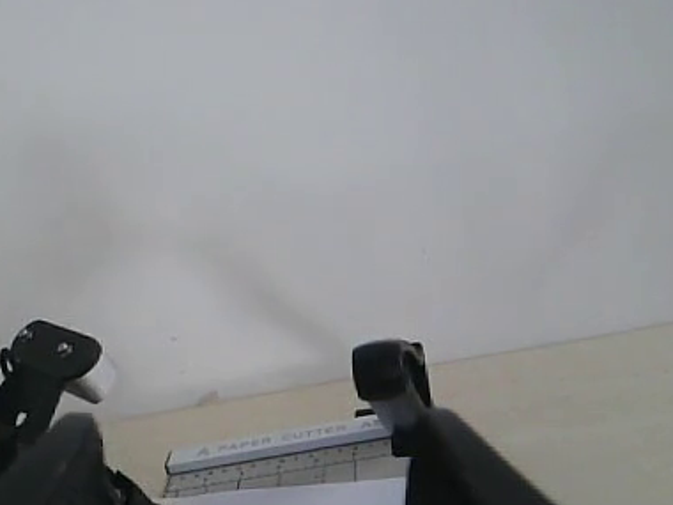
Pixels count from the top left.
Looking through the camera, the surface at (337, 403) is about 725 mm away.
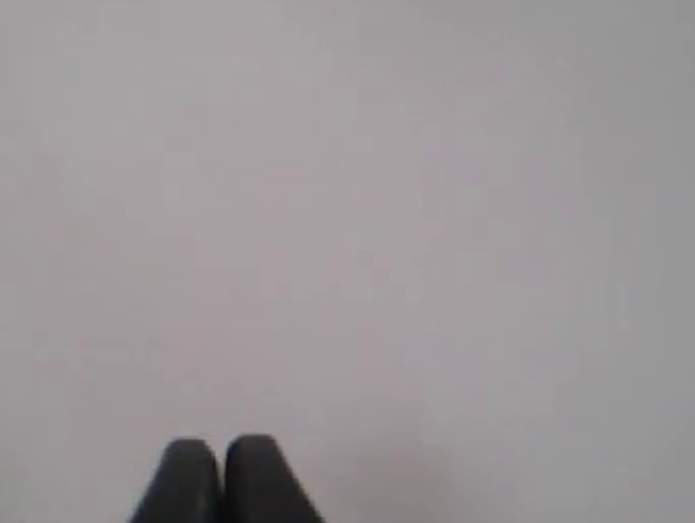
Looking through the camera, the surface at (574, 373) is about 691 mm away.
